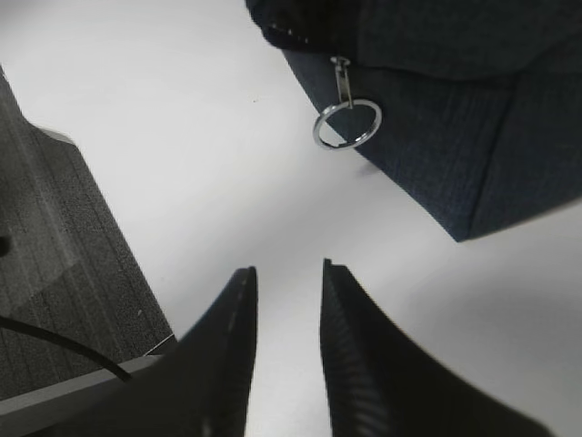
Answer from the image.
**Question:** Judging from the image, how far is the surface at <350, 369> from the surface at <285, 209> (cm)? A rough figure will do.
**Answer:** 18cm

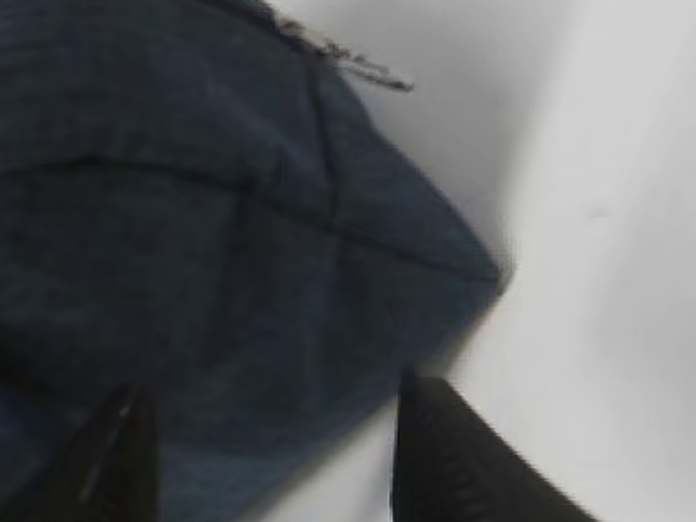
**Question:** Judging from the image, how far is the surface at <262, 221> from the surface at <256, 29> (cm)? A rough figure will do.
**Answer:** 4cm

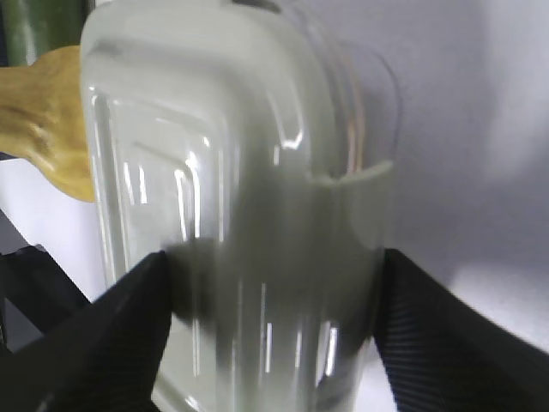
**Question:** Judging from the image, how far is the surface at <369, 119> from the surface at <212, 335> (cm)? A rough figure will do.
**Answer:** 8cm

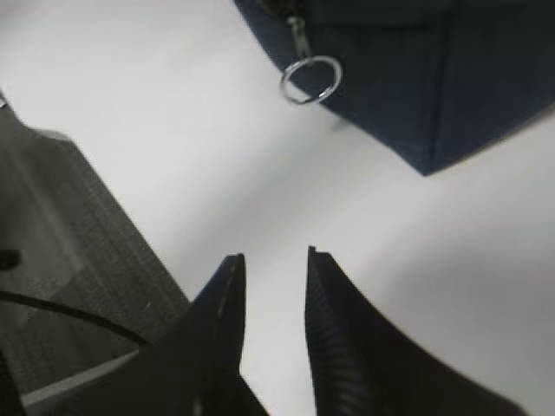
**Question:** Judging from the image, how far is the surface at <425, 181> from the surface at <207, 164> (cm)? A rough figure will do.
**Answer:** 14cm

